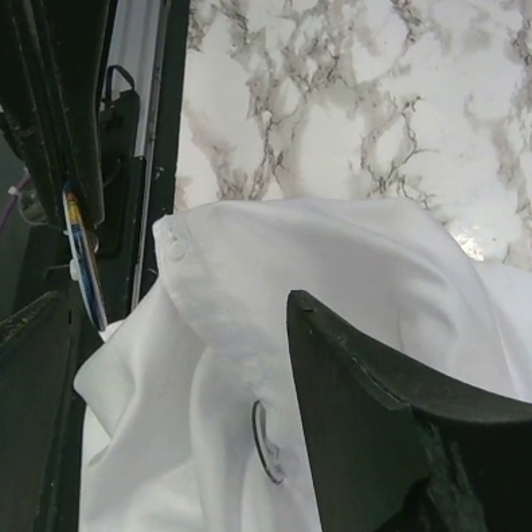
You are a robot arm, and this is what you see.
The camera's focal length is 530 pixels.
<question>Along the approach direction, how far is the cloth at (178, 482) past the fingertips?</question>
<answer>0.7 cm ahead.</answer>
